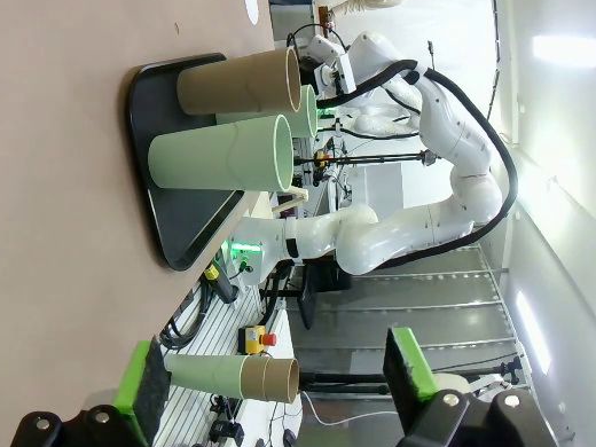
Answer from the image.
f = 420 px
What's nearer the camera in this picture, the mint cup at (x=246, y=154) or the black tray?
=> The closer one is the mint cup.
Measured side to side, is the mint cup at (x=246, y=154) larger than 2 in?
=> Yes
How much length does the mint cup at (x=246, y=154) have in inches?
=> It comes to about 6.6 in.
